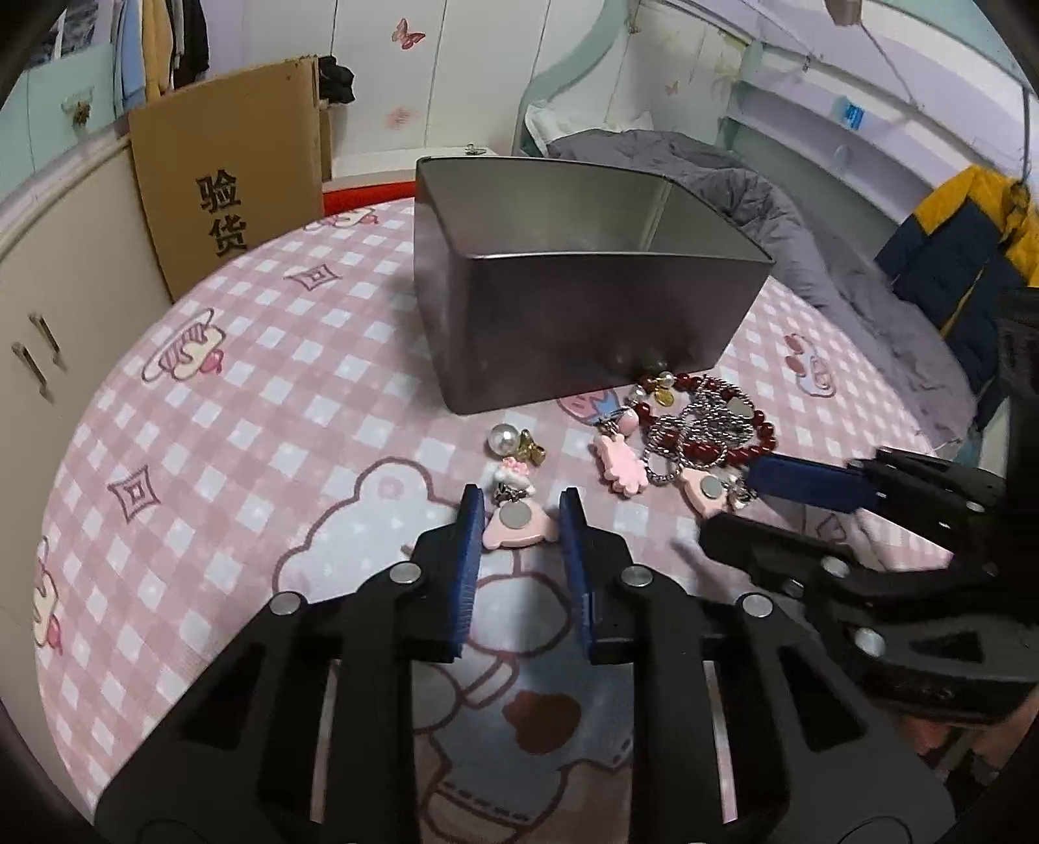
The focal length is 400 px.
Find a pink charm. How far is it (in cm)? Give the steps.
Position in the image: (622, 467)
Opposite edges: (598, 436), (639, 492)
Span in pixels = √((639 - 598)² + (492 - 436)²) = 69 px
Real span ≈ 2.6 cm
Depth = focal length × real span / span in pixels = 400 × 2.6 / 69 = 15.1 cm
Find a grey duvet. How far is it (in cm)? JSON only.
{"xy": [817, 265], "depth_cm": 68.0}
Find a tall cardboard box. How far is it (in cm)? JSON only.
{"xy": [228, 150], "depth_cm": 54.9}
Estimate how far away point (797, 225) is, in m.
0.76
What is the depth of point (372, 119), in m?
1.16
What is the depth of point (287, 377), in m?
0.15
